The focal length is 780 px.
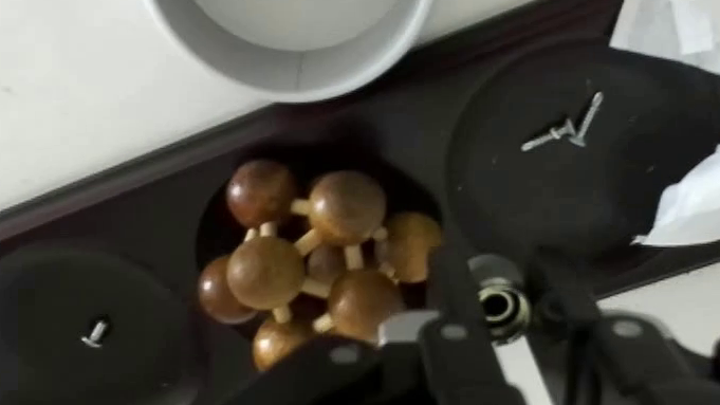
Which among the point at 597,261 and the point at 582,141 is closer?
the point at 582,141

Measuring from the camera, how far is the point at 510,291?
6.46 inches

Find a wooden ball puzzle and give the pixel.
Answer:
(265,273)

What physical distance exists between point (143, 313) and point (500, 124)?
5.84 inches

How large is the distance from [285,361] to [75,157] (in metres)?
0.183

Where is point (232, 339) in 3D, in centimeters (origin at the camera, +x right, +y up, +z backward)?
(-4.8, -5.2, -29.4)

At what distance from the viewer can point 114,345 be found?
0.298 metres

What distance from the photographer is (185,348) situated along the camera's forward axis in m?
0.297

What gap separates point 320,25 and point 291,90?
30 mm

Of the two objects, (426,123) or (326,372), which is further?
(426,123)

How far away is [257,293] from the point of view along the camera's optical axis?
0.753ft

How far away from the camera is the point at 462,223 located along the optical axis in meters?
0.274

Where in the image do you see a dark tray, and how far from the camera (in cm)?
[60,233], 27.5 cm

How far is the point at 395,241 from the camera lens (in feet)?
0.818

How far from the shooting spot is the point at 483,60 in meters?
0.249

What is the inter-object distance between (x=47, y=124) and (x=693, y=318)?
0.821 feet

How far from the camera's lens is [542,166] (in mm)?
267

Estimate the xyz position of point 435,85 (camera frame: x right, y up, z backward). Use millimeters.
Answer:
(24, 38, -252)

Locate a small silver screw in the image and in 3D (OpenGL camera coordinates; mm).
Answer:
(96, 332), at (-100, -49, -295)

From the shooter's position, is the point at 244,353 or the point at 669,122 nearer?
the point at 669,122
